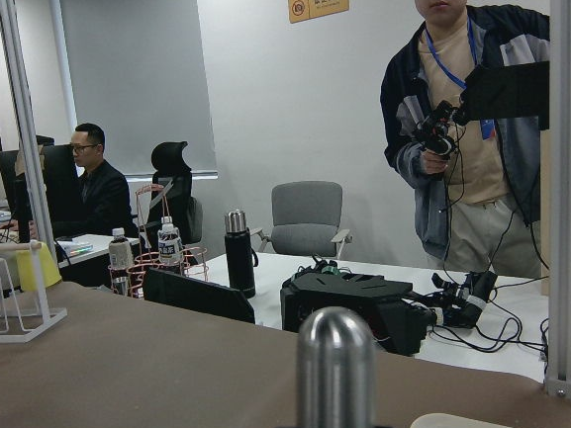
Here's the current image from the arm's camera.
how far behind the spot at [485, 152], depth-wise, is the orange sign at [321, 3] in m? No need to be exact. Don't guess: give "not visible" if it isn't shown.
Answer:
approximately 1.3 m
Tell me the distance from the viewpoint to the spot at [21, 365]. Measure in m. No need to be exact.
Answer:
approximately 0.8 m
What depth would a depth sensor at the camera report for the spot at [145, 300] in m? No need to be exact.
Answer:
approximately 1.0 m
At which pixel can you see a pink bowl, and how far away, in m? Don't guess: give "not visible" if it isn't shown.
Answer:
not visible
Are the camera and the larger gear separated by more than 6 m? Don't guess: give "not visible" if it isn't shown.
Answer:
not visible
